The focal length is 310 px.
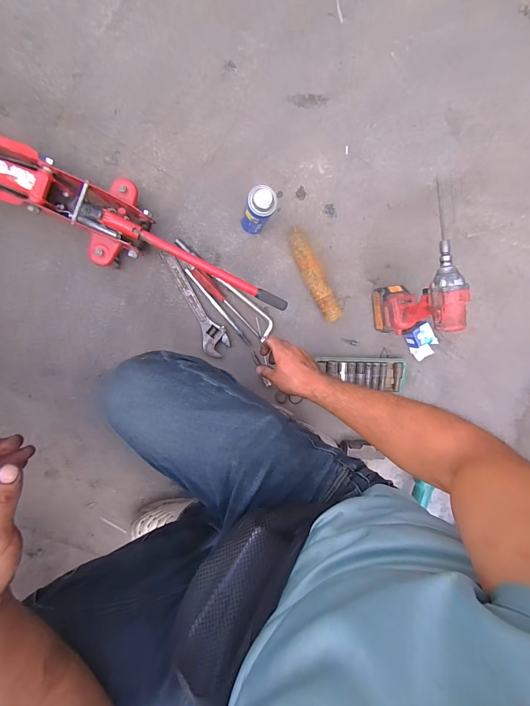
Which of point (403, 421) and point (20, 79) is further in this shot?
point (20, 79)

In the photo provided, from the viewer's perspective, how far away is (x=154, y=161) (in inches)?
27.79

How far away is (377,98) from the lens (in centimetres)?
76.7

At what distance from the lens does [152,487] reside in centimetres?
79.1

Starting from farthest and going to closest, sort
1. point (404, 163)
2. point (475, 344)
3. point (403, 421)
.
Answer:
1. point (475, 344)
2. point (404, 163)
3. point (403, 421)

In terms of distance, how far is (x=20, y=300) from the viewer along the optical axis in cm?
67.8

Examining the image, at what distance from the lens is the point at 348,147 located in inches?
30.46

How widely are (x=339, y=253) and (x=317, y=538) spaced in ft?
2.174

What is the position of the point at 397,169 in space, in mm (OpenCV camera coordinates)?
(338, -468, 788)

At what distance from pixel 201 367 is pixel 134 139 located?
588 millimetres

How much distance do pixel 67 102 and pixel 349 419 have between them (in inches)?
34.44

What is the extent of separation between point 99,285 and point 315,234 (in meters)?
0.534

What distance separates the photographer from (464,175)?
82.3cm

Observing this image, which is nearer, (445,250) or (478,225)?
(445,250)

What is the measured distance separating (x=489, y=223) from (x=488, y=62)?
0.404 metres

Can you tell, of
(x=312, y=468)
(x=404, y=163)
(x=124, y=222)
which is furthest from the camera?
(x=404, y=163)

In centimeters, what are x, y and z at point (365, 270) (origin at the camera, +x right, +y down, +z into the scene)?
(26.6, -22.0, 82.0)

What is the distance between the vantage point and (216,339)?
29.78 inches

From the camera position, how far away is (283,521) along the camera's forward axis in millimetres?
383

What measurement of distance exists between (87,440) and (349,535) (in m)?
0.649

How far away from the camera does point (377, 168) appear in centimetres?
78.7

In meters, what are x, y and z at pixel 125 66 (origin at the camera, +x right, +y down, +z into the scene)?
(-0.306, -0.628, 0.677)

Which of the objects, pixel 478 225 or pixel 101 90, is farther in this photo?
pixel 478 225
